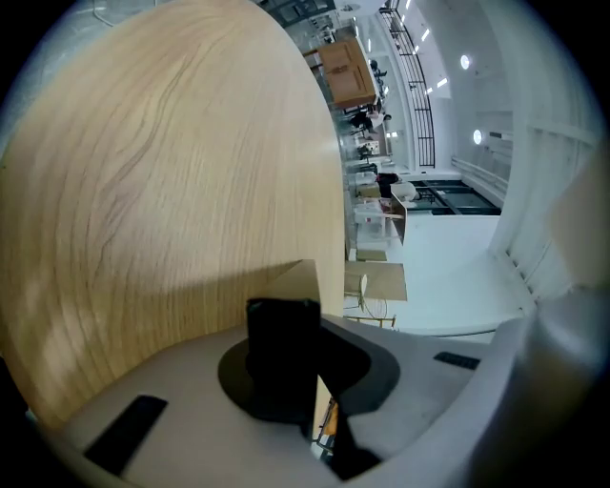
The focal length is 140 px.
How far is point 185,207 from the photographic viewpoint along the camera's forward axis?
2.38 inches

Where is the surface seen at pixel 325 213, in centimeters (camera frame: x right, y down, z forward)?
(4.2, -5.6, 26.5)

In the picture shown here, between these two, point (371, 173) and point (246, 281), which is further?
point (371, 173)

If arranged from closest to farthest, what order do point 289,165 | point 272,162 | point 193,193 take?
point 193,193 → point 272,162 → point 289,165

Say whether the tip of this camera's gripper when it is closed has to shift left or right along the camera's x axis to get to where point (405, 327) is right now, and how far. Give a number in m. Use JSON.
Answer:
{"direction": "right", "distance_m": 1.121}

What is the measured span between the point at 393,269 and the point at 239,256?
225.0 centimetres

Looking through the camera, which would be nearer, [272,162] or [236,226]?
[236,226]

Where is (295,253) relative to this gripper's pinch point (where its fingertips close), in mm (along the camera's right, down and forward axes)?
(-16, -43, 54)

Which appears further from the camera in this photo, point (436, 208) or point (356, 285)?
point (436, 208)

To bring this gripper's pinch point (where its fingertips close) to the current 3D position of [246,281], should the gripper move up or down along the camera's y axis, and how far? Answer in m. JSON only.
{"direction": "up", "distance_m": 0.026}

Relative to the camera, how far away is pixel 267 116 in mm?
111

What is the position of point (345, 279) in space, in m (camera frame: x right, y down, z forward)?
(0.579, 0.488, 1.901)

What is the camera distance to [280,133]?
0.13 m

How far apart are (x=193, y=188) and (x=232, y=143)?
45mm

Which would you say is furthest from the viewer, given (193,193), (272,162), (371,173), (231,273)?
(371,173)

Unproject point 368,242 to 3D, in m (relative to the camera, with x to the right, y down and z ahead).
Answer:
(1.055, -0.025, 2.220)

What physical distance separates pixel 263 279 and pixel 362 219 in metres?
2.37

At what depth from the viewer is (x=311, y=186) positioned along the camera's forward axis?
205mm

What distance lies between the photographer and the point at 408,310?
4.566ft

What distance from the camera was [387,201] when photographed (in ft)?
8.75

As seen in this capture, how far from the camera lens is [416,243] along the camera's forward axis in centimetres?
210.3

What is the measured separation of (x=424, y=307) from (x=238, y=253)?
2.06 metres

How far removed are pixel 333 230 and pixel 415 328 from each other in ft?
5.77

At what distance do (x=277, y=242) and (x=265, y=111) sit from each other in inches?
5.10

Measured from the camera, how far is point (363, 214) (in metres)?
2.15

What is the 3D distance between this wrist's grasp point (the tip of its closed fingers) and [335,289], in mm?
233

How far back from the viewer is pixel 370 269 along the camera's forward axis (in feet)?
6.57
